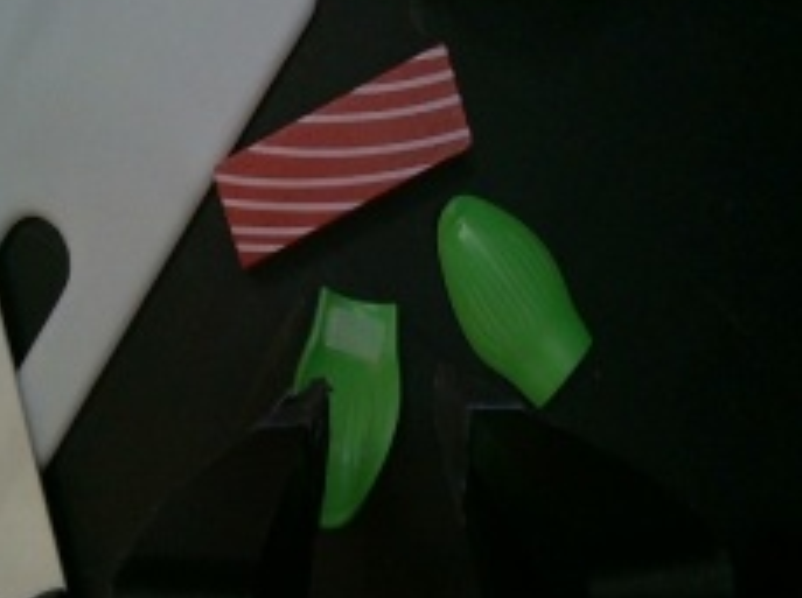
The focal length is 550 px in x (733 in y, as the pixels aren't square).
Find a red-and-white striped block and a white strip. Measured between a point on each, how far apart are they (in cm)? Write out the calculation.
Red-and-white striped block: at (408, 120), depth ≈ 16.3 cm
White strip: at (453, 134), depth ≈ 16.4 cm
Difference in the image plane ≈ 1.4 cm
Depth difference = 16.4 − 16.3 = 0.1 cm
Distance = √(difference in the image plane² + depth difference²) = √(1.4² + 0.1²) = 1.4 cm
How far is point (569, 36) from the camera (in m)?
0.171
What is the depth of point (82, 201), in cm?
16.8
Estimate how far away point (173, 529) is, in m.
0.081
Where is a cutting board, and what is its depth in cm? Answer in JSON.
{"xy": [89, 61], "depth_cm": 16.7}
